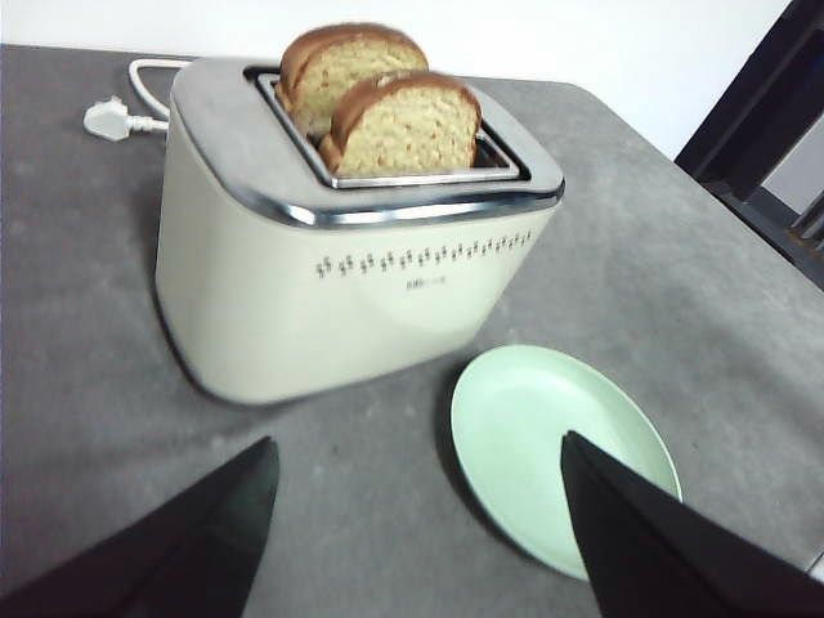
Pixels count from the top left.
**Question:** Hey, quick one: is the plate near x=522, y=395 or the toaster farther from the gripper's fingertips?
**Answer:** The plate

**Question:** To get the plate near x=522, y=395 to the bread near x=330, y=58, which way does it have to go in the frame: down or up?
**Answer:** Up

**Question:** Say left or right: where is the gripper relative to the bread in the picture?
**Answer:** Right

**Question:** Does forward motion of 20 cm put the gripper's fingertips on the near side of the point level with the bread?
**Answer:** Yep

